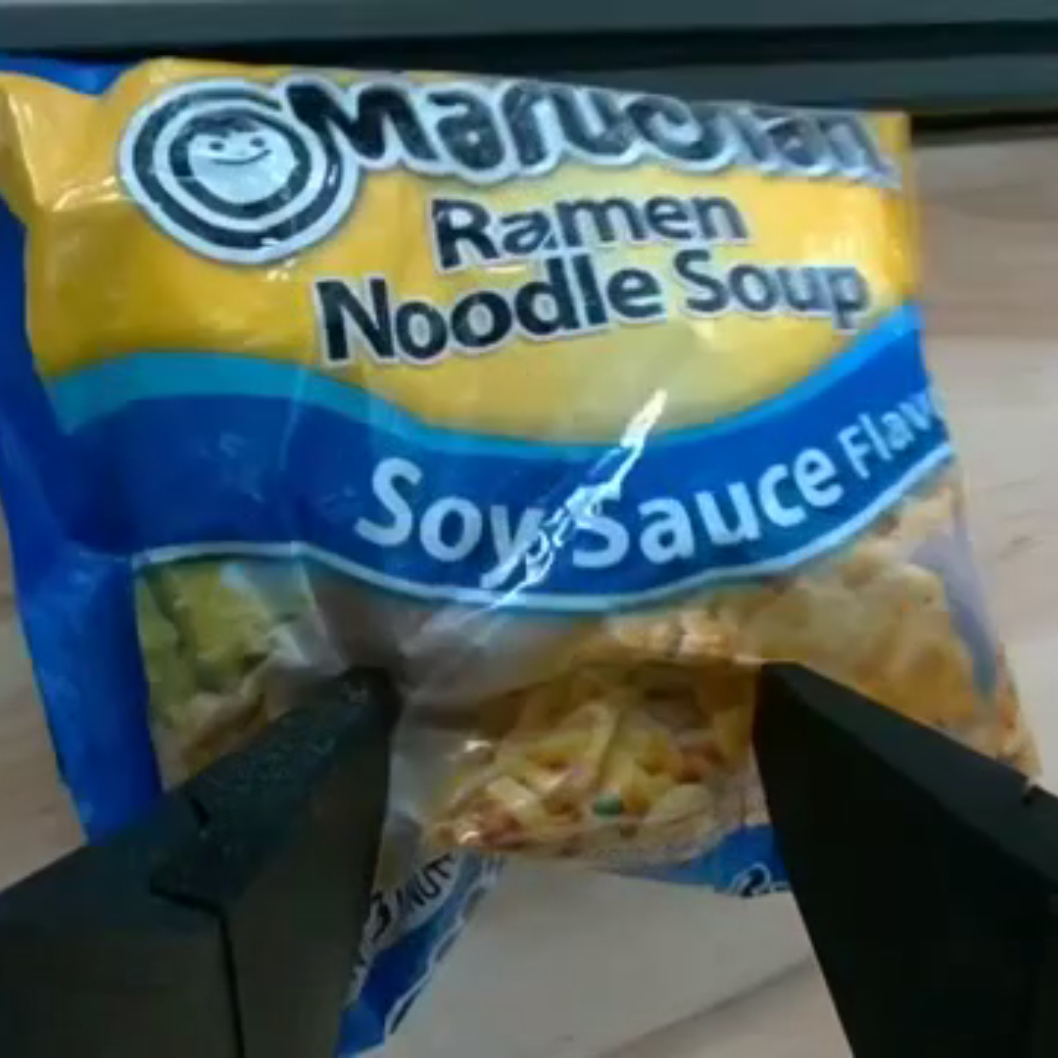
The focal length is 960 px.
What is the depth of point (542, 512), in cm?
9.6
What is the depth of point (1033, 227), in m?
0.182
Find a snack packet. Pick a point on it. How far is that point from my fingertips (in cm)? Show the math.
Where the fingertips would meet: pixel (575, 704), depth ≈ 11.0 cm
Snack packet: pixel (456, 401), depth ≈ 9.5 cm
Ahead = object depth − fingertip depth = 9.5 − 11.0 = -1.5 cm
Right of the fingertips ≈ -1.3 cm
Down from the fingertips ≈ -3.3 cm
Straight-line distance = √(ahead² + right² + down²) = √((-1.5)² + (-1.3)² + (-3.3)²) = 3.9 cm
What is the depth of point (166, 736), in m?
0.094
